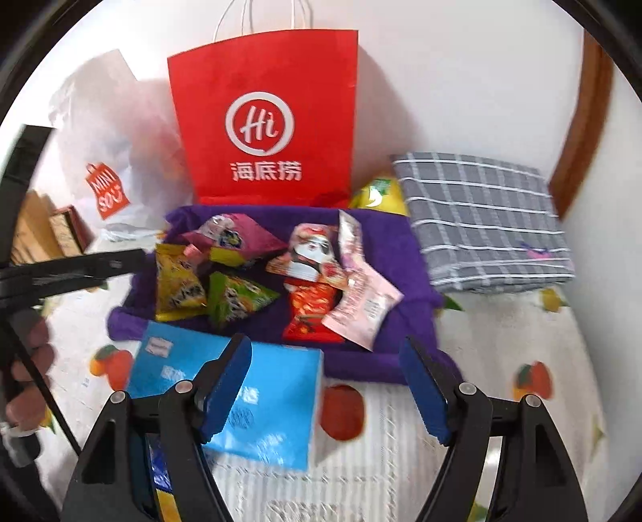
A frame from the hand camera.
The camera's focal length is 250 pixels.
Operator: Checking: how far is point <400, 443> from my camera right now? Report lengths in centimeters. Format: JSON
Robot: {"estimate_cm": 16.7}
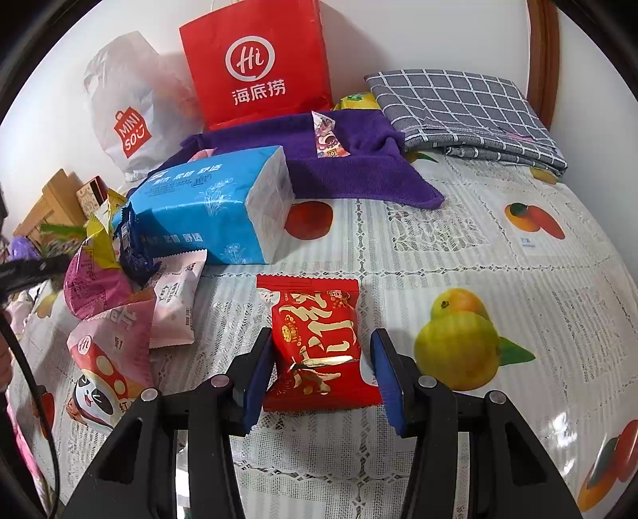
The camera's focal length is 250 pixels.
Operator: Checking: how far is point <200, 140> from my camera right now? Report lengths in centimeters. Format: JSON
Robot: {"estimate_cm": 35.8}
